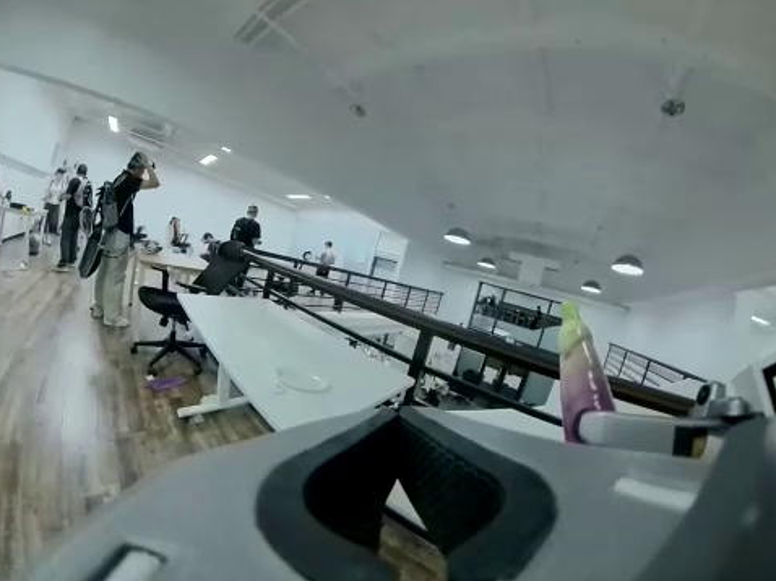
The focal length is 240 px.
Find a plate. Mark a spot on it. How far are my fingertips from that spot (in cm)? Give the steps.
Where the fingertips would meet: pixel (416, 407), depth ≈ 11.0 cm
Plate: pixel (296, 378), depth ≈ 77.3 cm
Ahead = object depth - fingertip depth = 77.3 - 11.0 = 66.3 cm
Right of the fingertips ≈ -36.1 cm
Down from the fingertips ≈ 23.3 cm
Total distance = √(ahead² + right² + down²) = √(66.3² + (-36.1)² + 23.3²) = 79.0 cm
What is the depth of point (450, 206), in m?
6.328
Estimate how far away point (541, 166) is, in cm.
350.4
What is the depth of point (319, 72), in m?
2.622
